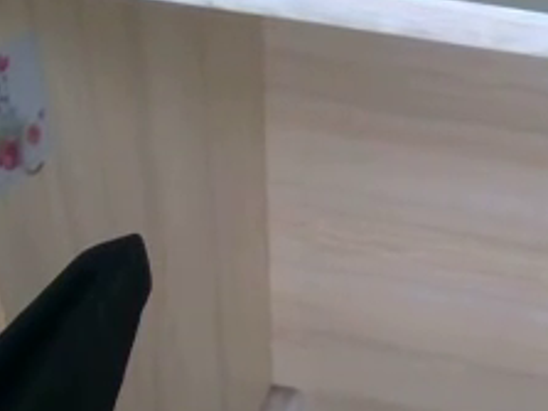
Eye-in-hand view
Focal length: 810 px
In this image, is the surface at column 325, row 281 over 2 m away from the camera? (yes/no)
No.
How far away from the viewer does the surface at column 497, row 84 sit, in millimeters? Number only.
886
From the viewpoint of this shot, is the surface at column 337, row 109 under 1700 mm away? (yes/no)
Yes.
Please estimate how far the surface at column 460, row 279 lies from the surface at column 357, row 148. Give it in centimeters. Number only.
22.2
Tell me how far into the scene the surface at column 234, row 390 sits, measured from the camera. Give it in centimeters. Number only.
104.9
